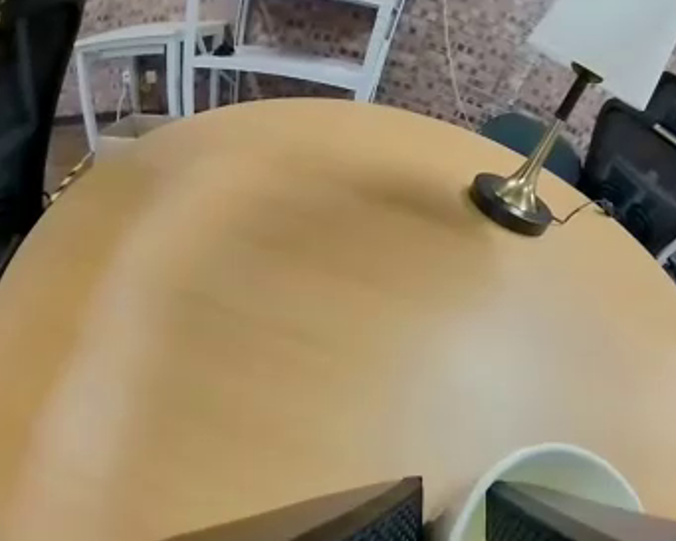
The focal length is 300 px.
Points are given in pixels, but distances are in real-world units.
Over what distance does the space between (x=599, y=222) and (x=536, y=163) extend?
30.7cm

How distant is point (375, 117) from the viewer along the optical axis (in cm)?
58.1

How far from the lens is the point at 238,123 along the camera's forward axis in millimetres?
465

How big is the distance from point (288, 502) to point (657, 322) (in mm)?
505

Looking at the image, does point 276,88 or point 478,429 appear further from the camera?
point 276,88

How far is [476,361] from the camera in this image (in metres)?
0.198

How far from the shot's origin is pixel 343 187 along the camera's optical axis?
1.172 feet

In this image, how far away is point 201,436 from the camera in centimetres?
15.3

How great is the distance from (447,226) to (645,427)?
303 mm

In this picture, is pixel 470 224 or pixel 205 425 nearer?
pixel 205 425

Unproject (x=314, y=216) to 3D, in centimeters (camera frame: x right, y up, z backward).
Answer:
(-2.3, 5.2, -30.7)

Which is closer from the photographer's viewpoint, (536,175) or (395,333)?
(395,333)

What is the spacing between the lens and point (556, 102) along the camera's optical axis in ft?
5.471

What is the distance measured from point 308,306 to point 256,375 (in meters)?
0.063

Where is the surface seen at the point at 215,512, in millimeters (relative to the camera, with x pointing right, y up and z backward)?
(-71, -112, -124)

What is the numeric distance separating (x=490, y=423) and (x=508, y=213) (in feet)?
0.932

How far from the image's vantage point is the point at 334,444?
152 mm

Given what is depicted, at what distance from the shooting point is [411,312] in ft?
0.752

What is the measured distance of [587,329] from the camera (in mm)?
235

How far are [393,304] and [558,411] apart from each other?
0.158m

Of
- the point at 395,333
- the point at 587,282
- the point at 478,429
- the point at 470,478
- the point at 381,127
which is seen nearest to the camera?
the point at 470,478

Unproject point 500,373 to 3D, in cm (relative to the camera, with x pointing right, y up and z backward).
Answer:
(11.9, -7.6, -19.1)

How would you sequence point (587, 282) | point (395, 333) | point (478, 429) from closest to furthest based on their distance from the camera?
point (478, 429) < point (395, 333) < point (587, 282)
